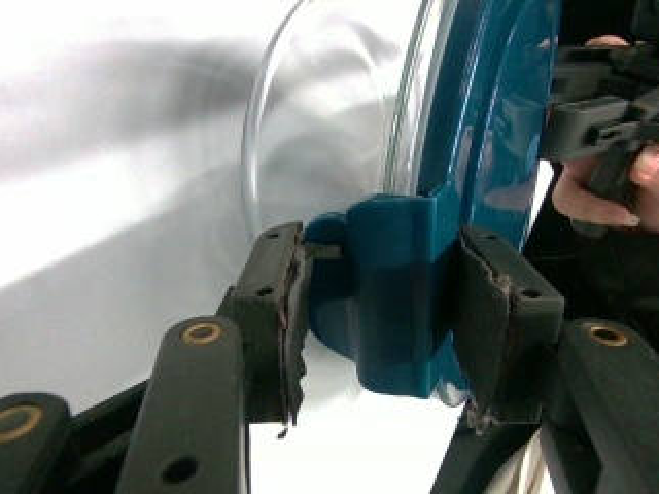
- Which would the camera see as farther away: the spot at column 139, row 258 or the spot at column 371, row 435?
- The spot at column 371, row 435
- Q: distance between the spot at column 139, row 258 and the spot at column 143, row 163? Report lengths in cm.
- 3.4 centimetres
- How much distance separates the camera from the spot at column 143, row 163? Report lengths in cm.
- 15.0 centimetres
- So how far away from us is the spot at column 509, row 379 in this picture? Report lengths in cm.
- 7.6 centimetres
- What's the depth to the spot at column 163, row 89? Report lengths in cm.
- 16.7 centimetres
